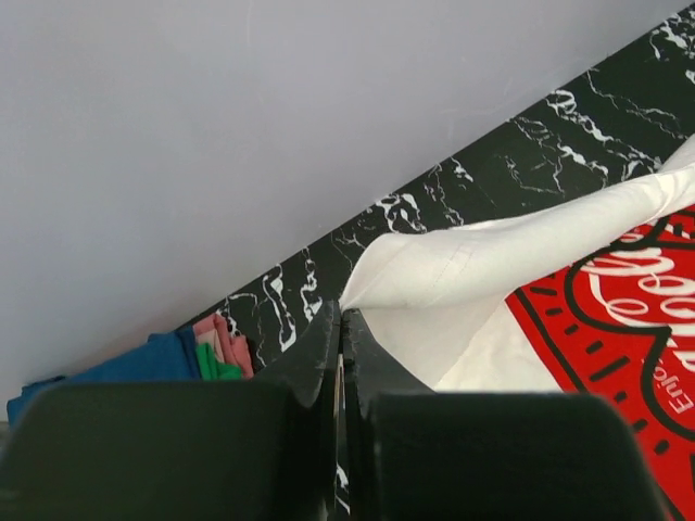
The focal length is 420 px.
The distance from the camera to point (661, 444) is 301 mm.
For point (238, 76) versus point (657, 248), closer to the camera is point (238, 76).
Point (40, 297) lies at roughly 385 mm from the camera.
Measured point to point, point (657, 248) and point (661, 444) are 160 mm apart.
